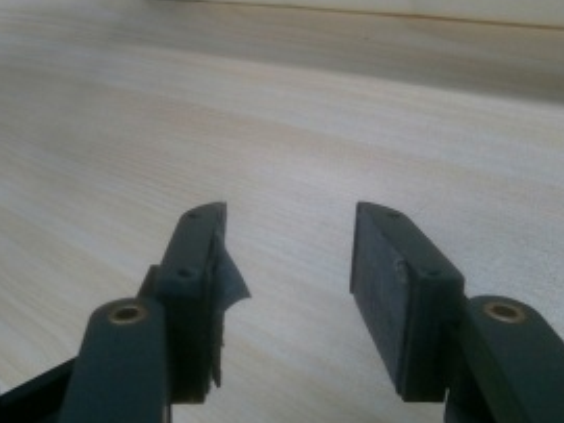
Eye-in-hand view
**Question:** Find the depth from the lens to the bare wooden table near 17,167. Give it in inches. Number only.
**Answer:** 9.0

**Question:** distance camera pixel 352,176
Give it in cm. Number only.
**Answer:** 16.4

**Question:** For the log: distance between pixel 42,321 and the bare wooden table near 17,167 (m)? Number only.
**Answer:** 0.092

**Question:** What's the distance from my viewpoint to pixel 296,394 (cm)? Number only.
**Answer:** 14.0

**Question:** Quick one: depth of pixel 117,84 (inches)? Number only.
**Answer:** 9.0

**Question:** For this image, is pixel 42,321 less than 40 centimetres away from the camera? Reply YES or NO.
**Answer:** YES

